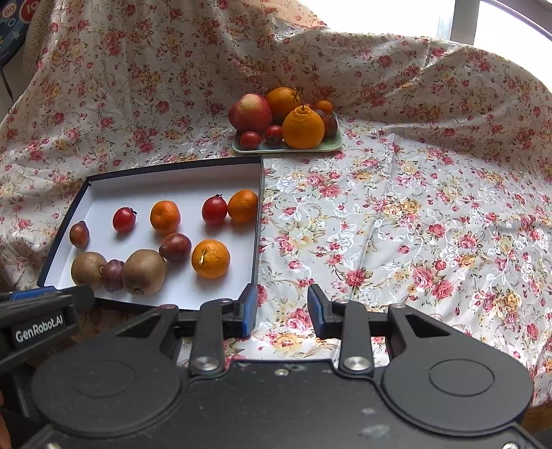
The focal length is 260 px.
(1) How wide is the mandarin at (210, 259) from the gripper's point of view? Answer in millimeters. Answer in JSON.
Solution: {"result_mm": 41}
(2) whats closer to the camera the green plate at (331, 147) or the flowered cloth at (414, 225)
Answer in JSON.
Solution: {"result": "flowered cloth"}
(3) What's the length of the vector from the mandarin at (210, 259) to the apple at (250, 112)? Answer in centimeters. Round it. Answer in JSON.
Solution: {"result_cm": 26}
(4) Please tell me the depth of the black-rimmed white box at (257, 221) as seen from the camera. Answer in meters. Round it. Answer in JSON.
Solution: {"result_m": 0.27}
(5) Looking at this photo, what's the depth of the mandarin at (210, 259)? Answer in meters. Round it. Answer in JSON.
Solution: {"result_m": 0.25}
